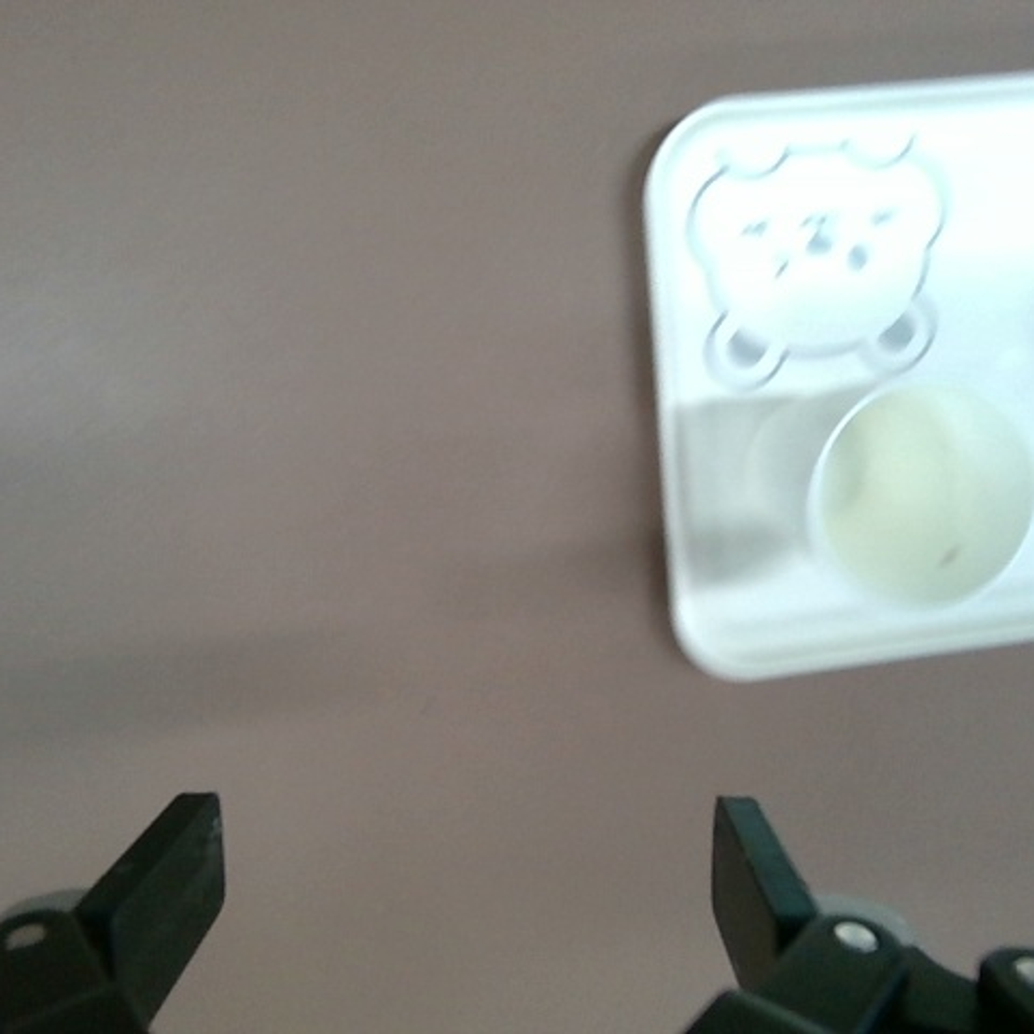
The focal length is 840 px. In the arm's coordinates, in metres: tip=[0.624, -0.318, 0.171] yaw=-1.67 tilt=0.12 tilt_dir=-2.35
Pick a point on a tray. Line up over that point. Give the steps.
Tray: at (772, 625)
Spot straight below the gripper: (451, 609)
Error right in the picture ≈ 0.134 m
Error up in the picture ≈ -0.013 m
Picture right, in the arm's axes = (cos(yaw), sin(yaw)) = (cos(-1.67), sin(-1.67)) = (-0.099, -0.995)
Picture up, in the arm's axes = (-sin(yaw), cos(yaw)) = (0.995, -0.099)
Move = error right × picture right + error up × picture up = 0.134 × (-0.099, -0.995) + (-0.013) × (0.995, -0.099) = (-0.026, -0.132) m
Goal = tip + move = (0.624, -0.318) + (-0.026, -0.132) = (0.598, -0.450) m
Distance to move = √((-0.026)² + (-0.132)²) = 0.135 m
Lined up to begin with (within 0.02 m)? 0.135 ≥ 0.02, so no
